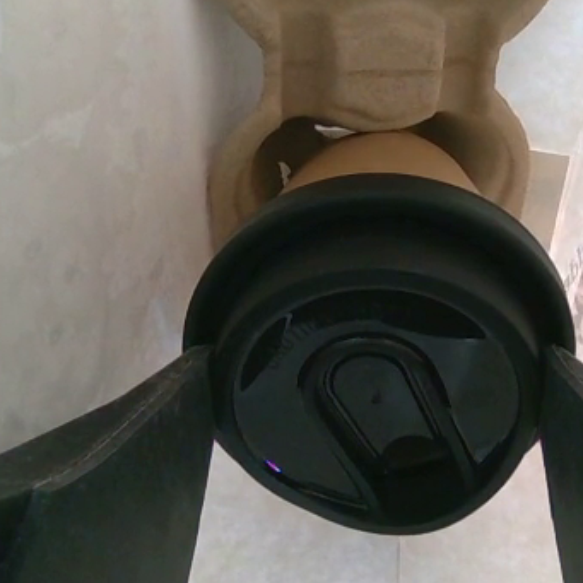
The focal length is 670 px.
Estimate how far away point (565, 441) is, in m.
0.124
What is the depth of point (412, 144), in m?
0.193
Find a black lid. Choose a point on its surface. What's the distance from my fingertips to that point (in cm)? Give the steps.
Where the fingertips would meet: pixel (379, 362), depth: about 14.9 cm
Black lid: pixel (378, 315), depth: about 13.0 cm
Ahead = object depth - fingertip depth = 13.0 - 14.9 = -1.9 cm
Right of the fingertips: about 0.0 cm
Down from the fingertips: about -1.1 cm
Total distance = sqrt(ahead^2 + right^2 + down^2) = sqrt((-1.9)^2 + 0.0^2 + (-1.1)^2) = 2.2 cm
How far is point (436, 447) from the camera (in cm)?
14.5
